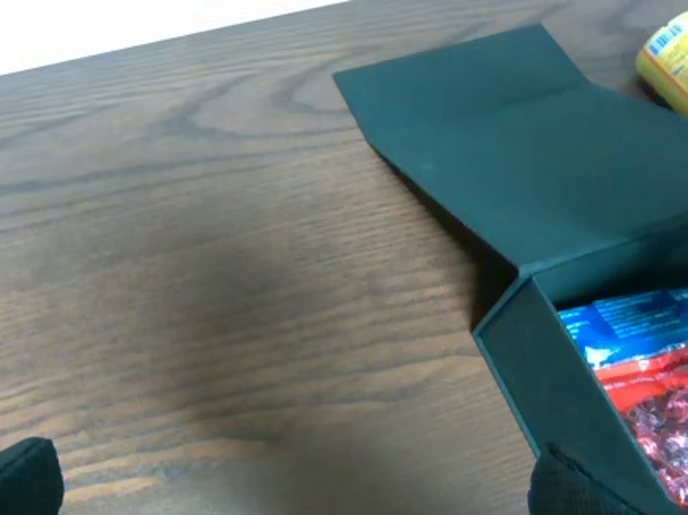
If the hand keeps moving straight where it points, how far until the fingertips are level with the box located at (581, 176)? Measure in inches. about 9.4 in
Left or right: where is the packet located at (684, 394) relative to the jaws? right
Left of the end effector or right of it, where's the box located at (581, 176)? right
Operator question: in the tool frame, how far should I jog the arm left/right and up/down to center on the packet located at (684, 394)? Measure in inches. 8.3 in to the right and 4.0 in down
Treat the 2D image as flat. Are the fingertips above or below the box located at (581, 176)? below
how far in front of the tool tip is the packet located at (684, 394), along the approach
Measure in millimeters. about 150 mm
